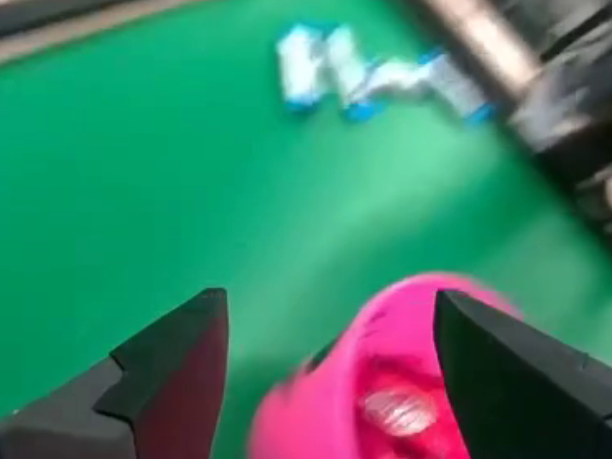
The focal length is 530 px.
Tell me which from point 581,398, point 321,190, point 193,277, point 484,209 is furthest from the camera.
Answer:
point 484,209

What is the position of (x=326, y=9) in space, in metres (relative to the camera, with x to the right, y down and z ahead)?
(0.020, -0.223, 0.537)

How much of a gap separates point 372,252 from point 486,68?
0.345 m

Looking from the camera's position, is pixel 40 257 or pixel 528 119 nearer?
pixel 40 257

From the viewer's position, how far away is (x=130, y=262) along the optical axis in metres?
0.311

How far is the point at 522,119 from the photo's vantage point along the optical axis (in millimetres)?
608

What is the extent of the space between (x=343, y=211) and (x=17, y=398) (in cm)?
25.8

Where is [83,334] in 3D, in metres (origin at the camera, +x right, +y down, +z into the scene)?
(-0.119, 0.056, 0.279)

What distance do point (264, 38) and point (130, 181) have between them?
7.98 inches

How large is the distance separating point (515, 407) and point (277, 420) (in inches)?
8.29

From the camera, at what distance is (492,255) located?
0.500 m

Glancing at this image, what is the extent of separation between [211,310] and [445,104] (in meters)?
0.527

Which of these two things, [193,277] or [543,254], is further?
[543,254]

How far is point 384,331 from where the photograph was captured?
0.299 m

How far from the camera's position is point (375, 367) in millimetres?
277

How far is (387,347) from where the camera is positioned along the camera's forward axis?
29.7cm

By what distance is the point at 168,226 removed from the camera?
0.335m

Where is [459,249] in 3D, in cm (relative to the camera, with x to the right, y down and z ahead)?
(13.6, 1.7, 47.8)

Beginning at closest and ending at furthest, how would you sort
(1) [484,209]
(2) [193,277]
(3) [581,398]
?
(3) [581,398] → (2) [193,277] → (1) [484,209]

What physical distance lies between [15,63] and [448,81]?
426 mm

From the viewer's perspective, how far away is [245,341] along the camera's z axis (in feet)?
1.079

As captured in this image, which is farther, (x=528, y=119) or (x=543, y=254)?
(x=528, y=119)

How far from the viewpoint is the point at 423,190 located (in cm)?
48.8
